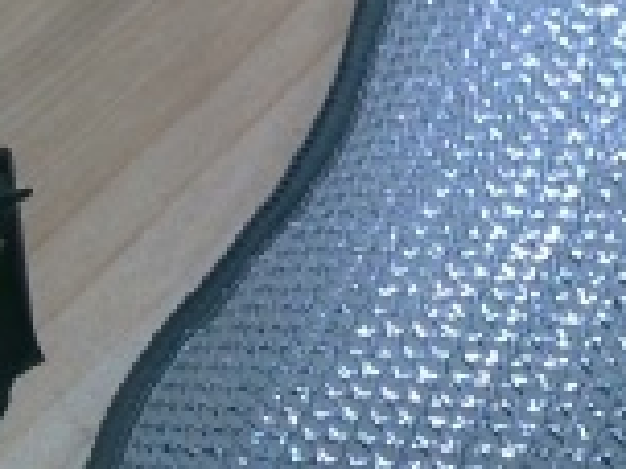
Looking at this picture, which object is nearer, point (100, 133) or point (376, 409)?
point (376, 409)

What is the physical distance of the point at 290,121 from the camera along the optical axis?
0.502 feet

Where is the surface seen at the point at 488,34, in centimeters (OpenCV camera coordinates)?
(2.9, -3.3, 14.4)

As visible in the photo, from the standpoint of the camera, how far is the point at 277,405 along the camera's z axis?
0.134 meters

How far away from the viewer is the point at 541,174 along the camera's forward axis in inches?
5.35

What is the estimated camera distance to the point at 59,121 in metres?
0.159

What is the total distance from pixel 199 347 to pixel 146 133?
4.0 centimetres

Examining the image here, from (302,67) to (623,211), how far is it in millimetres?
59

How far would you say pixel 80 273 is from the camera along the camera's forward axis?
152 mm

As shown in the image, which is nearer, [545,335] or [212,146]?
[545,335]

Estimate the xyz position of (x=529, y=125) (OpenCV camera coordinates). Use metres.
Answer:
(0.034, -0.017, 0.138)

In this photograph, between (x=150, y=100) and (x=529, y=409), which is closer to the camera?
(x=529, y=409)

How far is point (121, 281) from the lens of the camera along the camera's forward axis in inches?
5.94

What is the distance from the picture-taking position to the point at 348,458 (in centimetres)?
13.0

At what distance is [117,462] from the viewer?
139 millimetres

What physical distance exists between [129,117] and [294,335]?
51mm

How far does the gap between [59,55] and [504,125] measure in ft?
0.267

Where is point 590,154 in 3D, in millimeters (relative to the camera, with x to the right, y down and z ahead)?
(43, -12, 136)

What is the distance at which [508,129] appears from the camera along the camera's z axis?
0.455 feet

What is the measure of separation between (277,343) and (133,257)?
0.103 feet

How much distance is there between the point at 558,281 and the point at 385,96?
4.0 cm
